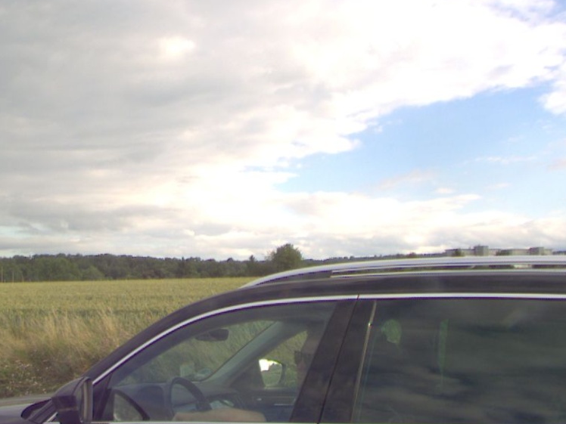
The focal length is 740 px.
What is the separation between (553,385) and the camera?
2346mm

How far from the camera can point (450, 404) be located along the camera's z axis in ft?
7.72

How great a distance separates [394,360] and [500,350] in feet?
0.97

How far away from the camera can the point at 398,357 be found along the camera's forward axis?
2403mm

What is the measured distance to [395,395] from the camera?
7.99 feet

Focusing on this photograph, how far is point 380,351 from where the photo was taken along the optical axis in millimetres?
2500

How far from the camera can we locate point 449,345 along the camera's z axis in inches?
93.4

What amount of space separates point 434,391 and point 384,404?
0.15 m

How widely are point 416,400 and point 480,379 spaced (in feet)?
0.63

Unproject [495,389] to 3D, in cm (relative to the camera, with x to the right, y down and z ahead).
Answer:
(59, 50, 227)

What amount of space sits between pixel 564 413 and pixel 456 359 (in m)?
0.31

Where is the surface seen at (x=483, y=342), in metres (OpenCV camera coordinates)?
(0.59, 0.39, 2.41)

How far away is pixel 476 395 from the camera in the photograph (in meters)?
2.25

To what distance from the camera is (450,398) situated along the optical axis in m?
2.25

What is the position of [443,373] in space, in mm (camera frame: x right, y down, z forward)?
(495, 502, 2494)

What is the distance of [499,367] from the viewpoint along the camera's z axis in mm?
2219

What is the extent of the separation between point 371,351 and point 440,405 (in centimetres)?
26
